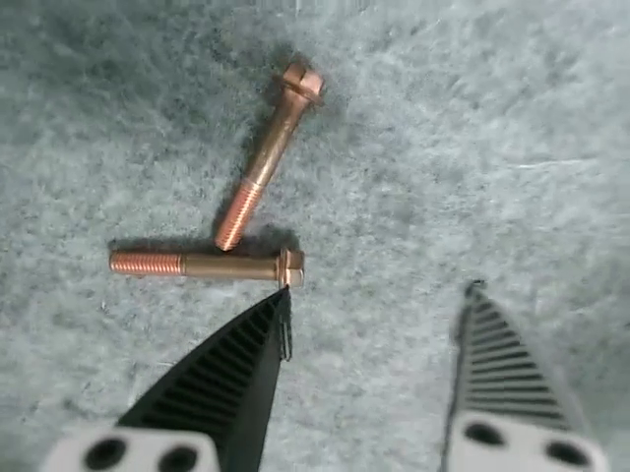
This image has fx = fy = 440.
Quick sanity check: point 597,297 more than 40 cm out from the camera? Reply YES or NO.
NO

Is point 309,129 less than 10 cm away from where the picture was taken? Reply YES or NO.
NO

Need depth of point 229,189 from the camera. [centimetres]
~17.4 cm

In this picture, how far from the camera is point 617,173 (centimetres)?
~18.5 cm

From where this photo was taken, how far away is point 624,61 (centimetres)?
~17.9 cm

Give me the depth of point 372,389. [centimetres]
~19.5 cm

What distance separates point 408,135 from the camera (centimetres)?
~17.6 cm

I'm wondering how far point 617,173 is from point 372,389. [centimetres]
~13.8 cm

